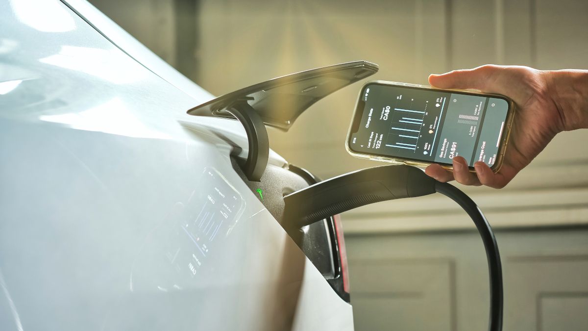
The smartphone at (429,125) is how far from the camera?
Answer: 69.9cm
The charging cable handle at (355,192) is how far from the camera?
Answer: 67.2cm
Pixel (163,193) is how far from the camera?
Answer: 55.4cm
